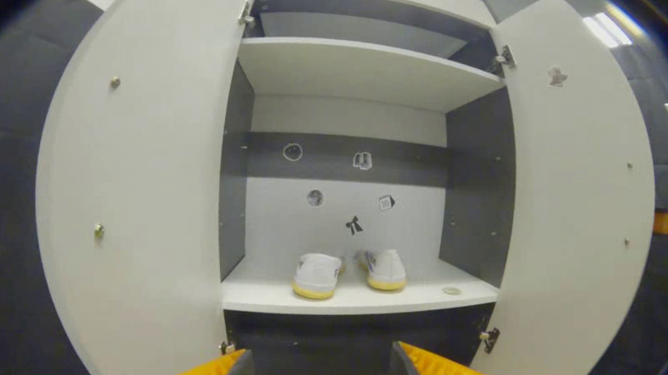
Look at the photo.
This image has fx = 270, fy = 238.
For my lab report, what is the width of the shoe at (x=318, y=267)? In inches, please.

Roughly 2.6in.

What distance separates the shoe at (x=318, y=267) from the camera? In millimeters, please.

419mm, roughly.

